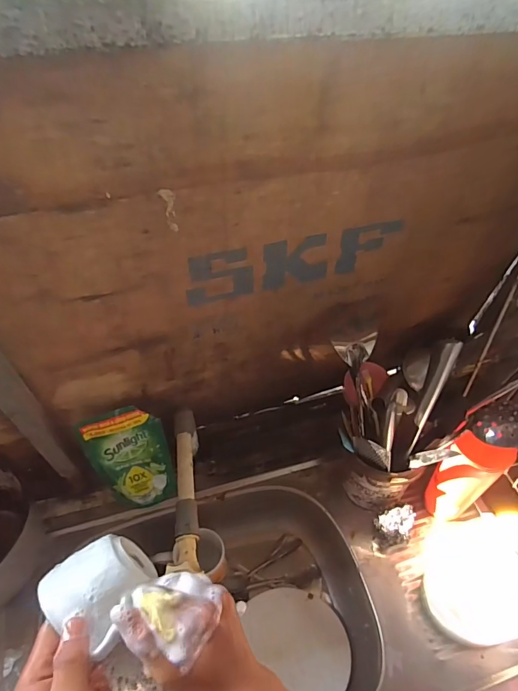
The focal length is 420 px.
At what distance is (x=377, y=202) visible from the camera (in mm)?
550

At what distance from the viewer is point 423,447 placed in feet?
2.011

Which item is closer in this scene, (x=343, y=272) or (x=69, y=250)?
(x=69, y=250)

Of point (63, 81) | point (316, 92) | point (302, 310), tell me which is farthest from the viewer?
point (302, 310)

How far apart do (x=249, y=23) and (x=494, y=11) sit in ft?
0.683

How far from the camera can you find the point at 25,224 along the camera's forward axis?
441 millimetres

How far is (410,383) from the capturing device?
641 mm

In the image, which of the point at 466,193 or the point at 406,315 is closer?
the point at 466,193

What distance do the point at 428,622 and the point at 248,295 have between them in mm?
531

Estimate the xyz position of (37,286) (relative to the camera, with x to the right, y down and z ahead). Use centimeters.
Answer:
(-23.1, -5.5, 48.2)

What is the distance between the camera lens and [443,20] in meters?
0.393

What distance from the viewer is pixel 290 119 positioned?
0.448 metres

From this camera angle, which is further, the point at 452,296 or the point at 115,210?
the point at 452,296

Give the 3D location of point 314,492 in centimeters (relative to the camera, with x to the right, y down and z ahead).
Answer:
(9.9, 26.2, 70.8)

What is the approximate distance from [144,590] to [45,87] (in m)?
0.393

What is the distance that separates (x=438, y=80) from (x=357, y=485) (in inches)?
20.51

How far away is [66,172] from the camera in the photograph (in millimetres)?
423

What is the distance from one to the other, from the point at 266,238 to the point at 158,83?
7.21 inches

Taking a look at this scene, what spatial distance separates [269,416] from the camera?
0.816m

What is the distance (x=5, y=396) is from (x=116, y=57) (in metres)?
0.378

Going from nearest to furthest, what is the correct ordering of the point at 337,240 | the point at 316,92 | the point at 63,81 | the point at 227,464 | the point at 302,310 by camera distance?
the point at 63,81
the point at 316,92
the point at 337,240
the point at 302,310
the point at 227,464

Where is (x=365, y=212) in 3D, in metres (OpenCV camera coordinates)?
(0.133, -0.155, 0.554)

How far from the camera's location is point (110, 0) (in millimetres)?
331
